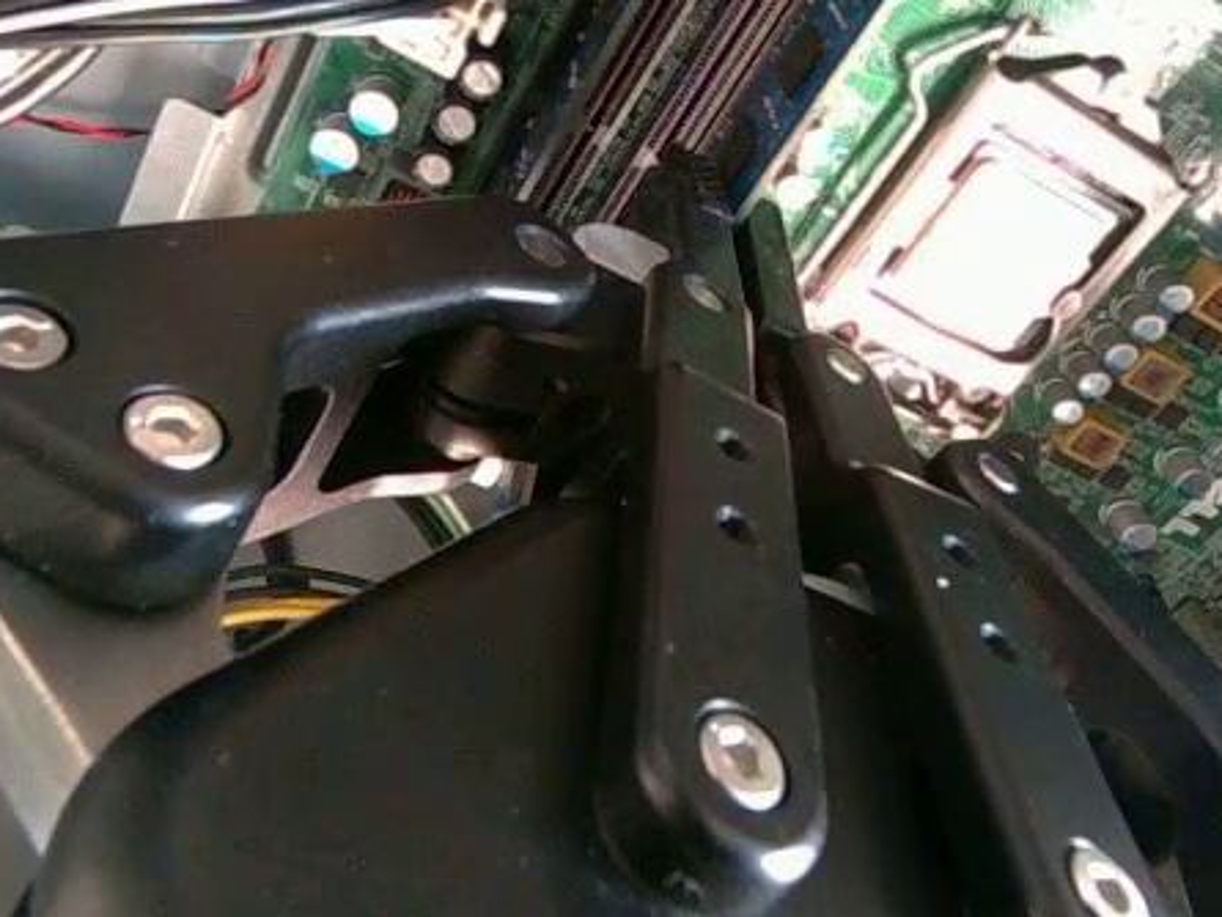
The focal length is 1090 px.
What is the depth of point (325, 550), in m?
0.248
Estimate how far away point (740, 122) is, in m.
0.172
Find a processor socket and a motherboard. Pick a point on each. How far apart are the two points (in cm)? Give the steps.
Processor socket: at (1028, 199), depth ≈ 18.8 cm
Motherboard: at (1097, 48), depth ≈ 17.9 cm
Gap in the image plane ≈ 2.6 cm
Depth gap = 18.8 − 17.9 = 0.9 cm
Straight-line distance = √(gap in the image plane² + depth gap²) = √(2.6² + 0.9²) = 2.8 cm
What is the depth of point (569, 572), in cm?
8.4
